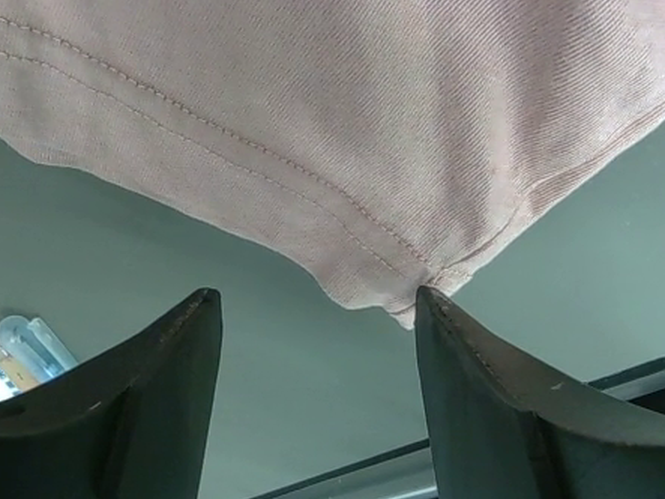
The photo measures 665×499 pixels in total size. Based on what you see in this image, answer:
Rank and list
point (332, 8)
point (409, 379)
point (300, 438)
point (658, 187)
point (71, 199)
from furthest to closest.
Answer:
point (300, 438), point (409, 379), point (71, 199), point (658, 187), point (332, 8)

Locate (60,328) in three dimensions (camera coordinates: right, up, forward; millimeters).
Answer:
(-98, -28, 208)

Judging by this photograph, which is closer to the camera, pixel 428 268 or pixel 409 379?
pixel 428 268

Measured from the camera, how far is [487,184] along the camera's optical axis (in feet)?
0.427

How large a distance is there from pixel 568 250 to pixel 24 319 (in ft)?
0.585

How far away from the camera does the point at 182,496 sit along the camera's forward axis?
10.9cm

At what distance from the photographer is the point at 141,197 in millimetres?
153

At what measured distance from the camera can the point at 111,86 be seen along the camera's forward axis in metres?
0.123

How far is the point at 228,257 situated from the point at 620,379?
0.138 metres

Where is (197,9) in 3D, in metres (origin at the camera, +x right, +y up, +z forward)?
(-0.026, 0.046, 0.109)

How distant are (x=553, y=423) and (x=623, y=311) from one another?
0.388ft

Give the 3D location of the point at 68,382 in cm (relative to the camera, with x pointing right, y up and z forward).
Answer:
(-4.0, -2.0, 8.7)

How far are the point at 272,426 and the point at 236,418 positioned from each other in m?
0.016

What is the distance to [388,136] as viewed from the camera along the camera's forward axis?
126 millimetres

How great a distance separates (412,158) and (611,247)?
6.1 centimetres

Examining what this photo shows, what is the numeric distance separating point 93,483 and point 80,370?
1.12 inches

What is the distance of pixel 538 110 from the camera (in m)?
0.115

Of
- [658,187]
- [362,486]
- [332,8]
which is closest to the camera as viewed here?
[332,8]

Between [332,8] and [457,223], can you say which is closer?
[332,8]

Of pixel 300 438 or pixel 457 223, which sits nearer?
pixel 457 223

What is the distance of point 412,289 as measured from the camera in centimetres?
15.3

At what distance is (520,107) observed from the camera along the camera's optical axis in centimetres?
11.7

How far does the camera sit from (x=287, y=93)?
4.79 inches
